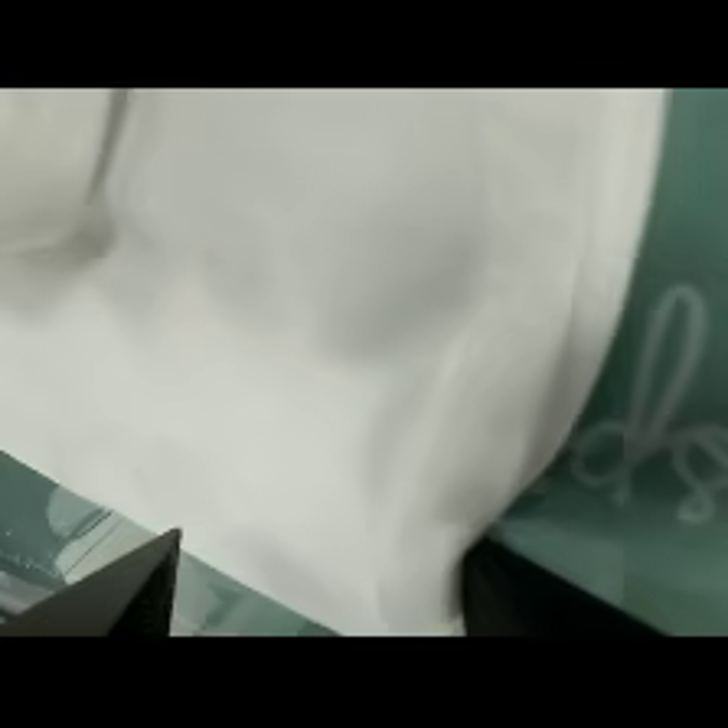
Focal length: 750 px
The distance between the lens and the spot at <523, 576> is 16.1 centimetres.
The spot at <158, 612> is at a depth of 16.8 centimetres.
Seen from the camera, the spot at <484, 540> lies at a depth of 19.3 centimetres.
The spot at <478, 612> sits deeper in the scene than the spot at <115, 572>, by 2.3 centimetres.
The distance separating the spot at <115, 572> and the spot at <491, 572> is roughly 8.3 centimetres.
